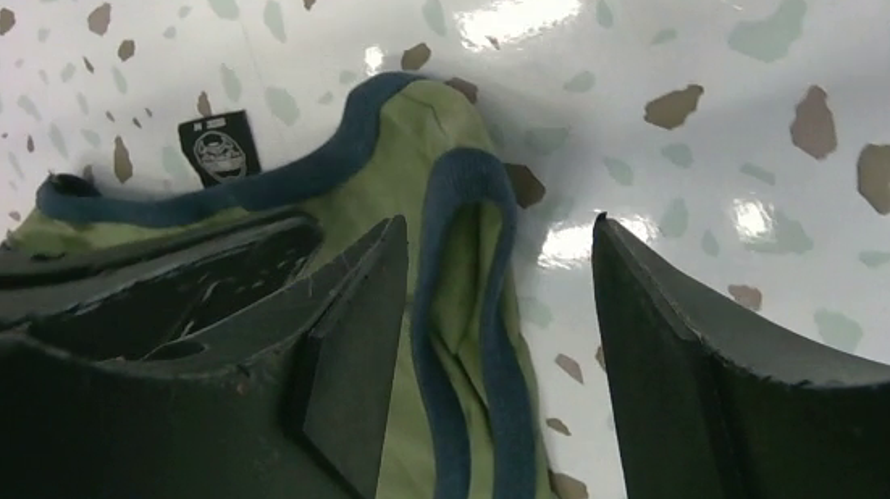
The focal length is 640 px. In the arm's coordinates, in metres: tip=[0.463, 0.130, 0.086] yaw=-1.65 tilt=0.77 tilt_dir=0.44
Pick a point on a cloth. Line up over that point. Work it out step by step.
Cloth: pixel (464, 469)
Where the gripper would land: (593, 166)
Offset right in the image ~ -0.047 m
Offset up in the image ~ -0.130 m
Image right, in the arm's axes = (cos(yaw), sin(yaw)) = (cos(-1.65), sin(-1.65)) = (-0.079, -0.997)
Image up, in the arm's axes = (-sin(yaw), cos(yaw)) = (0.997, -0.079)
Move = offset right * image right + offset up * image up = -0.047 * (-0.079, -0.997) + (-0.130) * (0.997, -0.079) = (-0.126, 0.057) m
Goal = tip + move = (0.463, 0.130) + (-0.126, 0.057) = (0.337, 0.187) m
Length of the move = sqrt((-0.126)**2 + 0.057**2) = 0.138 m
Lined up to begin with (within 0.02 m)? 0.138 >= 0.02, so no
